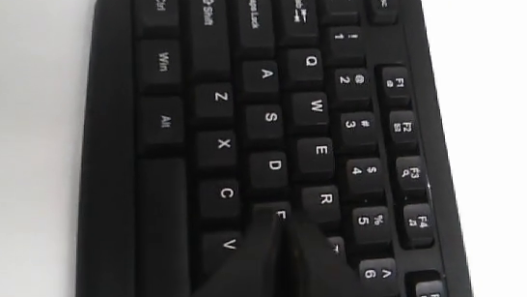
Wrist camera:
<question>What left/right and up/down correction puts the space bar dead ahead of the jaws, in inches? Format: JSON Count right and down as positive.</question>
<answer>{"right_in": -1.6, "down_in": 1.1}</answer>
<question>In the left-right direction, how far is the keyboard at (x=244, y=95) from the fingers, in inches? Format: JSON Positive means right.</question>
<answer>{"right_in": -0.5}</answer>
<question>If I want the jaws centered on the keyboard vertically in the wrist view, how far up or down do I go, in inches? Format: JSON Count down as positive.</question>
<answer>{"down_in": -0.9}</answer>
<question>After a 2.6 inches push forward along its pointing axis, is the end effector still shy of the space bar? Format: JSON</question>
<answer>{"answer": false}</answer>
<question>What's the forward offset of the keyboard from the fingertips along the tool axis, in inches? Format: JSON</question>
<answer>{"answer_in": 3.2}</answer>
